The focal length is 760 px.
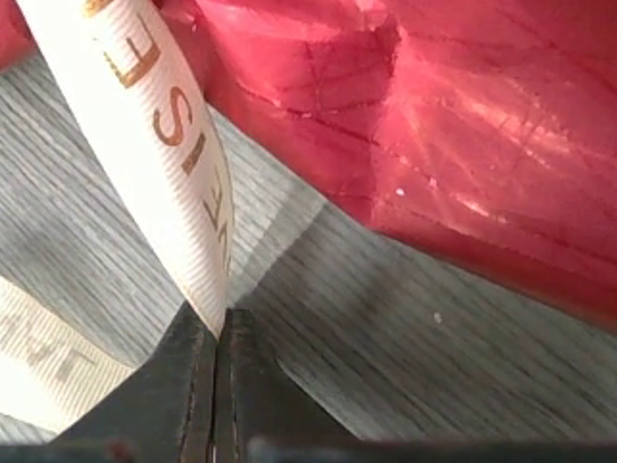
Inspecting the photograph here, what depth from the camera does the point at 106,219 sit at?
16.6cm

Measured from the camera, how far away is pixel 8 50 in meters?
0.143

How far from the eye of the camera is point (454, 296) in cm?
13.4

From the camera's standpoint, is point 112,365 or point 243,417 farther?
point 112,365

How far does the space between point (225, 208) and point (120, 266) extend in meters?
0.050

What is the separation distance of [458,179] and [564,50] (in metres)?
0.019

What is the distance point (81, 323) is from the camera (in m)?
0.169

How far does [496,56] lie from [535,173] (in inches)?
0.55

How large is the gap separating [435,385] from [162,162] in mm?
64

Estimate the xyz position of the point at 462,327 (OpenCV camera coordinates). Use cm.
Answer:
(2.6, 1.7, 13.4)

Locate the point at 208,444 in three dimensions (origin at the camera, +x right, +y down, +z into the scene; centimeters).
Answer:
(-1.1, 2.4, 8.3)

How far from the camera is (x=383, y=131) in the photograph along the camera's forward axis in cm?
9.6

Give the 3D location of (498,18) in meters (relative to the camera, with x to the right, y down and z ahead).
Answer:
(0.020, -0.023, 0.083)

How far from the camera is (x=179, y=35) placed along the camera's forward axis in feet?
0.349

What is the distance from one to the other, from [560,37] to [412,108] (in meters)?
0.019

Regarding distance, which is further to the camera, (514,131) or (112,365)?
(112,365)

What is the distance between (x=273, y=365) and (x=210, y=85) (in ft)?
0.137

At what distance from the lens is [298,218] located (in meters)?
0.146

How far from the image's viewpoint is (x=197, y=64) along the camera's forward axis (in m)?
0.108

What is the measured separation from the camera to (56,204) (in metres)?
0.172

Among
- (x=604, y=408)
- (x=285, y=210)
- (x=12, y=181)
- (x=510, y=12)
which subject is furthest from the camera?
(x=12, y=181)

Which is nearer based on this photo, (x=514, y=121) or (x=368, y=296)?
(x=514, y=121)

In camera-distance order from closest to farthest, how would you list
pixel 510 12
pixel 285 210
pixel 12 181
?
1. pixel 510 12
2. pixel 285 210
3. pixel 12 181
